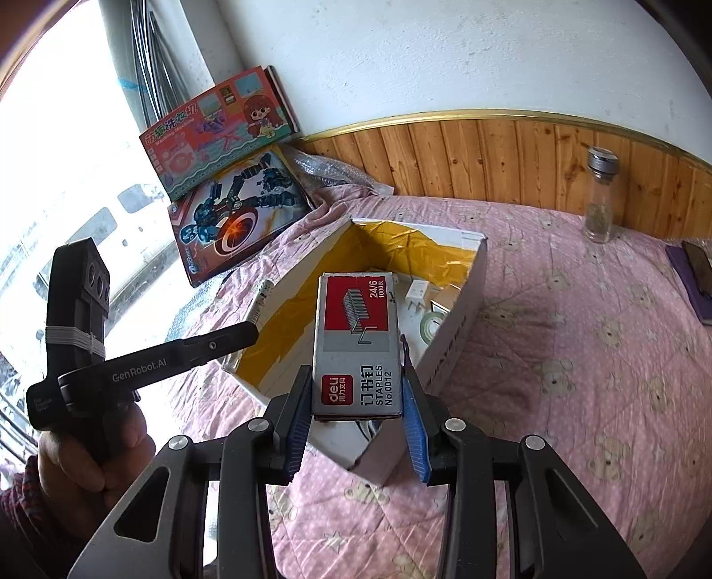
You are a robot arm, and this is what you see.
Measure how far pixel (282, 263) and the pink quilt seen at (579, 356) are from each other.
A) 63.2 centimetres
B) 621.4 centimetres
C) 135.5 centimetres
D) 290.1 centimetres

A) 63.2 centimetres

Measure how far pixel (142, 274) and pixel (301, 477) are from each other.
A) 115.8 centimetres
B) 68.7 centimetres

A) 115.8 centimetres

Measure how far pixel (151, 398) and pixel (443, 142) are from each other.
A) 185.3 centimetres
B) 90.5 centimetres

B) 90.5 centimetres

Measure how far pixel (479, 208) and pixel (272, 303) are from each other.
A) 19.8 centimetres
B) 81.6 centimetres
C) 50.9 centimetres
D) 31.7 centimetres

C) 50.9 centimetres

